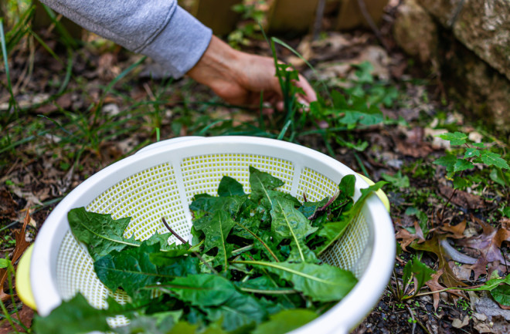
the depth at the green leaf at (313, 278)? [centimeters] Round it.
41 centimeters

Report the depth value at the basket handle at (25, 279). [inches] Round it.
15 inches

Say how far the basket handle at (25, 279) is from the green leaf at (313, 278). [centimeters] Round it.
23 centimeters

